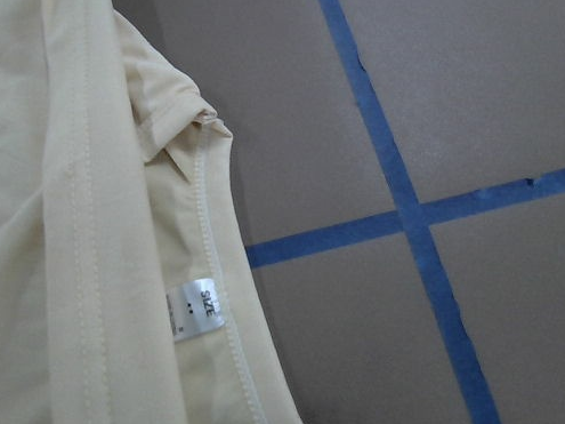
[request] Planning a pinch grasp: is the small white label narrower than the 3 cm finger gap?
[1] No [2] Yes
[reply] 2
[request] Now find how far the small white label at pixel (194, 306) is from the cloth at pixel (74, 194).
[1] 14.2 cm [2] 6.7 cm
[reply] 2
